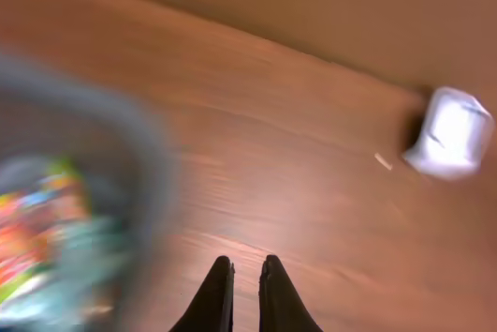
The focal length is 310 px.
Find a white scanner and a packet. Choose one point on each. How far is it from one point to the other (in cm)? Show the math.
White scanner: at (449, 133), depth ≈ 52.4 cm
Packet: at (14, 228), depth ≈ 39.0 cm
Gap in the image plane ≈ 67.0 cm
Depth gap = 52.4 − 39.0 = 13.4 cm
Straight-line distance = √(gap in the image plane² + depth gap²) = √(67.0² + 13.4²) = 68.3 cm
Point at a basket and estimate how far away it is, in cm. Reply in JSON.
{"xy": [156, 163], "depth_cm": 49.6}
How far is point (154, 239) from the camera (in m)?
0.469
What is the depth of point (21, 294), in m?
0.392
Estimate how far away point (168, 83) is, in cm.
53.1
